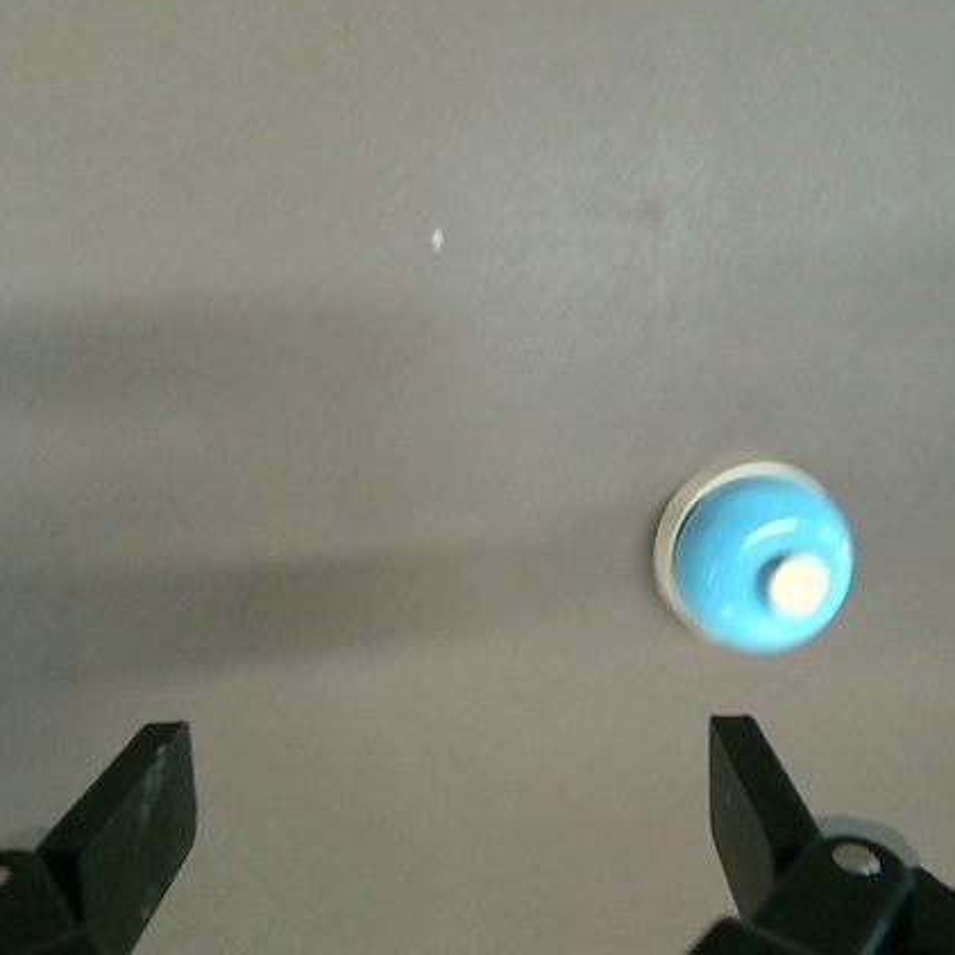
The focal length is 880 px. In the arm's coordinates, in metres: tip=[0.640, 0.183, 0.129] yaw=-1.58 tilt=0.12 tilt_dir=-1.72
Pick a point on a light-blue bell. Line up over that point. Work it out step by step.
Light-blue bell: pixel (754, 541)
Where the gripper would land: (425, 541)
Error right in the picture ≈ 0.101 m
Error up in the picture ≈ 0.004 m
Picture right, in the arm's axes = (cos(yaw), sin(yaw)) = (cos(-1.58), sin(-1.58)) = (-0.009, -1.000)
Picture up, in the arm's axes = (-sin(yaw), cos(yaw)) = (1.000, -0.009)
Move = error right × picture right + error up × picture up = 0.101 × (-0.009, -1.000) + 0.004 × (1.000, -0.009) = (0.003, -0.101) m
Goal = tip + move = (0.640, 0.183) + (0.003, -0.101) = (0.643, 0.082) m
Distance to move = √(0.003² + (-0.101)²) = 0.101 m
Lined up before the move (within 0.02 m)? 0.101 ≥ 0.02, so no
